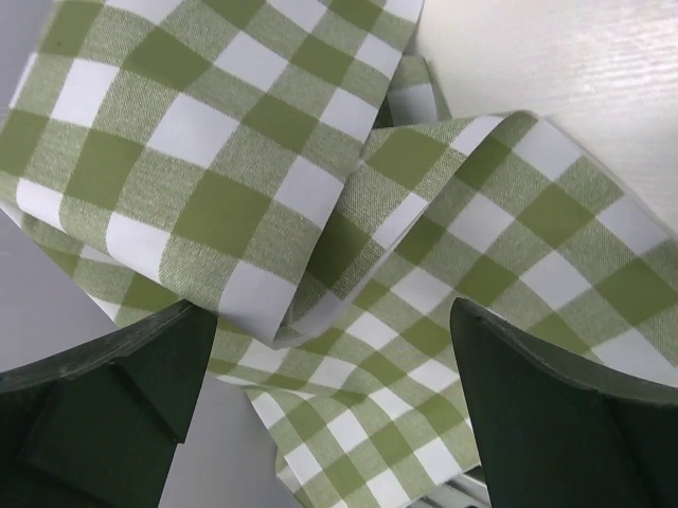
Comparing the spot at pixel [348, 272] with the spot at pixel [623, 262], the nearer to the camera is the spot at pixel [348, 272].
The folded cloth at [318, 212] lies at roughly 15.1 cm from the camera.
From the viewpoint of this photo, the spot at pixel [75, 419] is 7.5 cm away.
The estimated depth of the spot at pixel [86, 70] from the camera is 15.8 cm.
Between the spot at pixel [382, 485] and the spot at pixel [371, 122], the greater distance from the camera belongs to the spot at pixel [382, 485].
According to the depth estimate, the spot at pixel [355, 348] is 26.7 cm from the camera.
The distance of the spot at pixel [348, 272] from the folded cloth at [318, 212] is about 2.5 cm.
